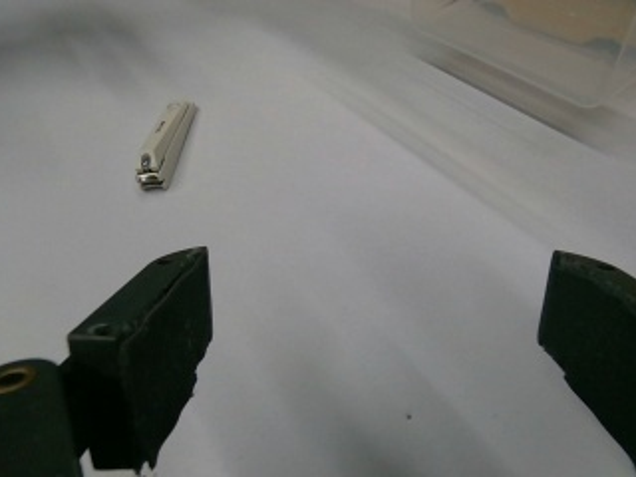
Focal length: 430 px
### Could you estimate how far the surface at <472, 412> is from the camera? Use m.
0.128

### Please tell me the depth of the surface at <56, 72> as seen from the camera. Use m.
0.316

### When you look at this picture and think about how far things are from the camera, which would you say is nearer, the surface at <547, 185> or the surface at <138, 317>?
surface at <138, 317>

### From this vantage point, how far off is the surface at <589, 72>? Use m.
0.229

